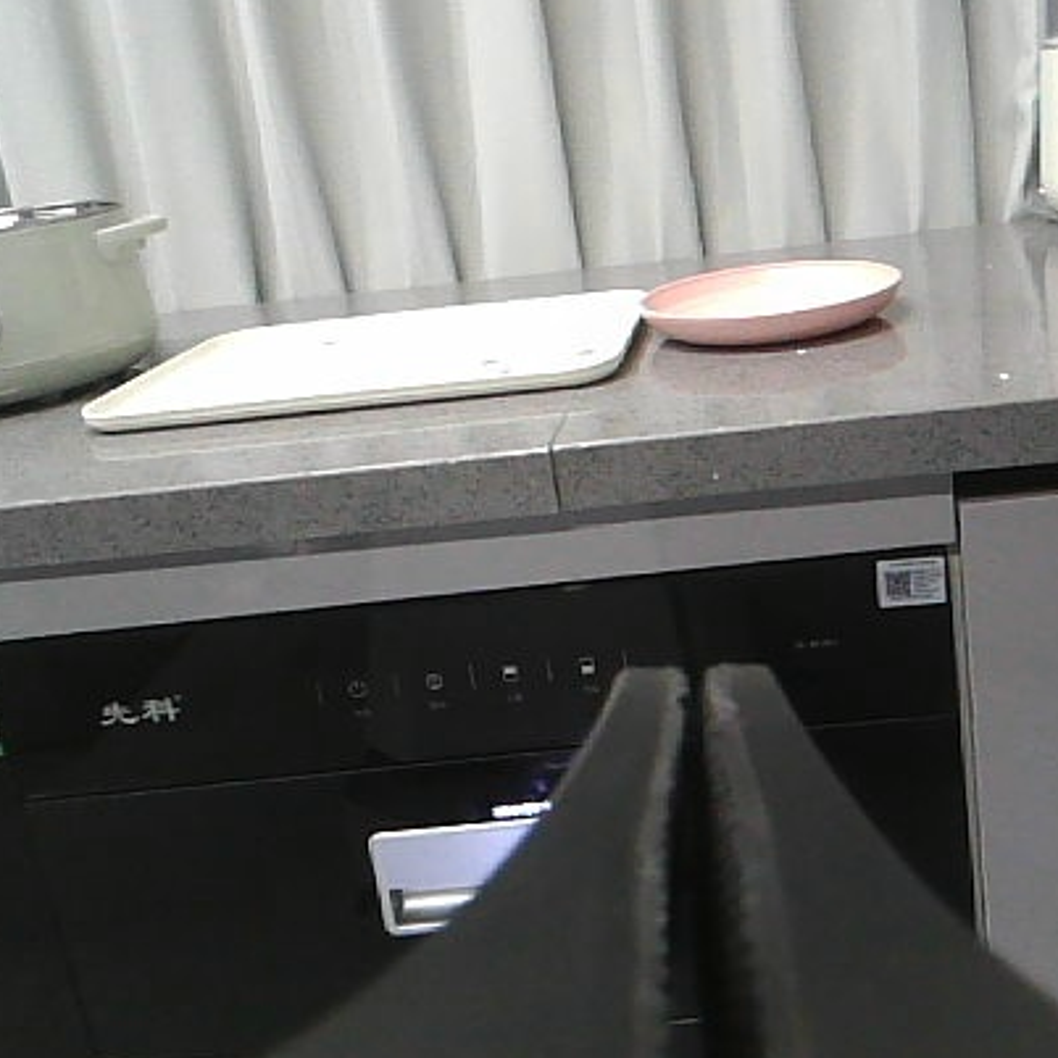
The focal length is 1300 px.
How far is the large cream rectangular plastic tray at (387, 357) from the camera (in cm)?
97.6
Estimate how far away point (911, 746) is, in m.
0.812
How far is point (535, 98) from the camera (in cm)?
130.8
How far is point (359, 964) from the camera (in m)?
0.873
